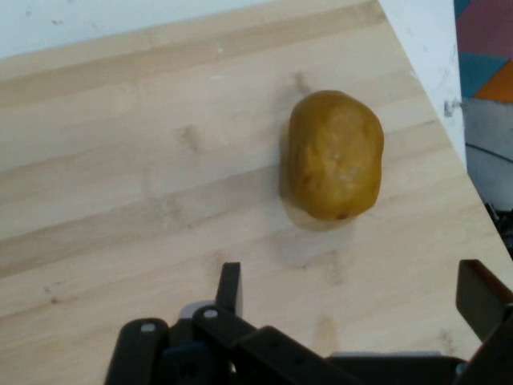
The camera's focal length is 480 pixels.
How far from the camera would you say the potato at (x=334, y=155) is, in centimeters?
Looks like 30.2 centimeters.
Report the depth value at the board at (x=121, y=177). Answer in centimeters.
Roughly 34.1 centimeters from the viewpoint.
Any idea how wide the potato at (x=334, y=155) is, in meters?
It measures about 0.063 meters.
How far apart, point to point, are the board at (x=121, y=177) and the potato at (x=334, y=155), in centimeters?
Approximately 14.9 centimeters.
